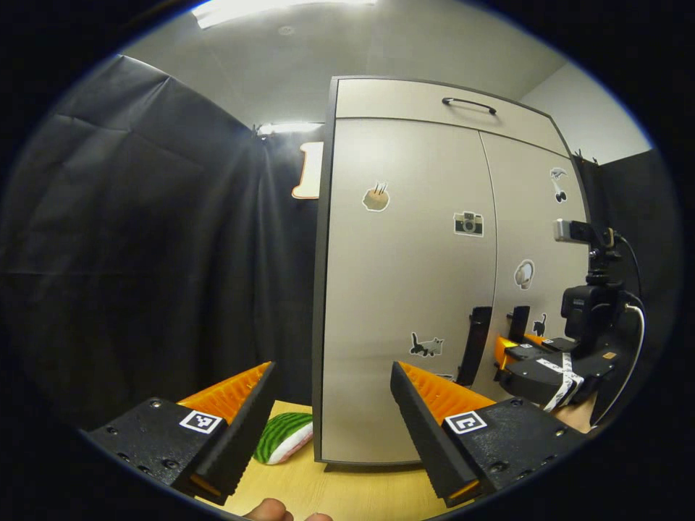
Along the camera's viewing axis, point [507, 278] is 0.289 m out.
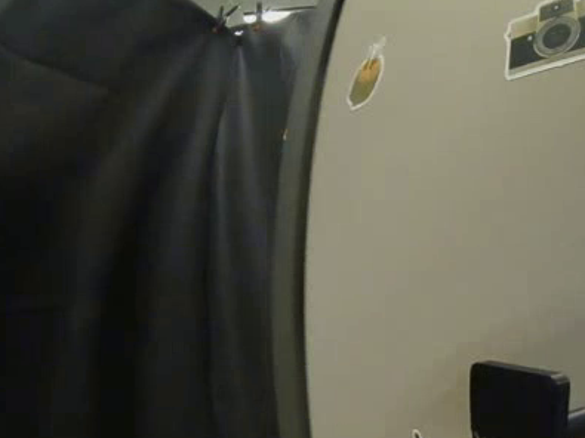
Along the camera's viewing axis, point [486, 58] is 0.150 m out.
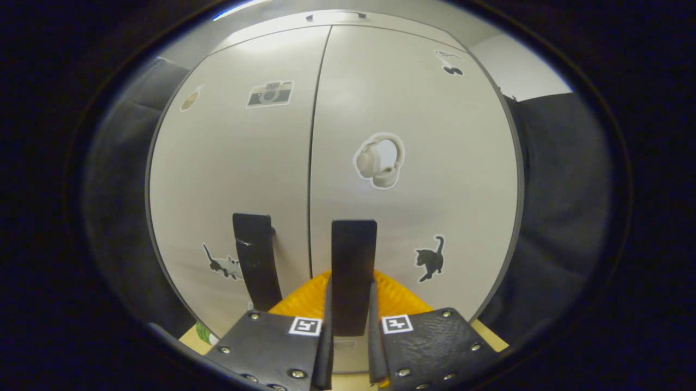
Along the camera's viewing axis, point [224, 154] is 0.128 m out.
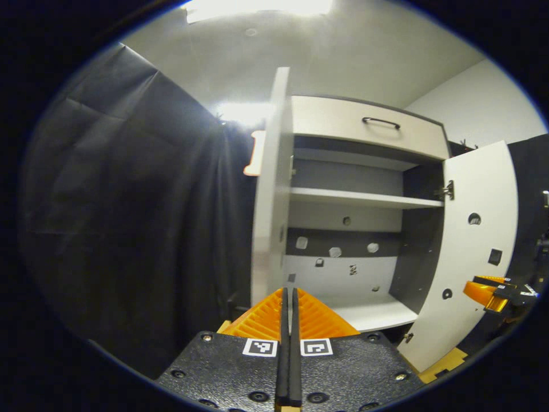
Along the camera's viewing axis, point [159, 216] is 0.733 m out.
